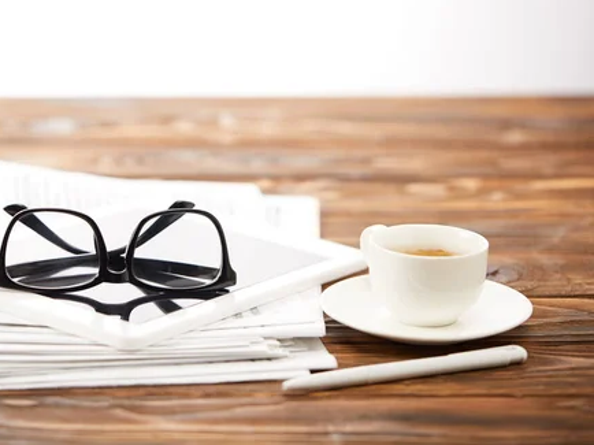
4 centimetres of clearance, enough for the white coffee cup near (424,273)? No
What's the span of the white pen near (407,370) along its longest direction? [cm] Answer in a sentence. A ruler laid along the white pen near (407,370) would read about 13.2 centimetres.
I want to know how far the white saucer near (468,325) is from the white coffee cup near (424,273). [cm] Answer in a sentence. The straight-line distance between the white saucer near (468,325) and the white coffee cup near (424,273) is 4.7 centimetres.
The length of the white saucer near (468,325) is what? [cm] Answer in a sentence. The physical length of the white saucer near (468,325) comes to roughly 11.9 centimetres.
Can you tell how far the white coffee cup near (424,273) is from the camera? [cm] Answer in a sentence. The white coffee cup near (424,273) has a depth from the camera of 93.9 centimetres.
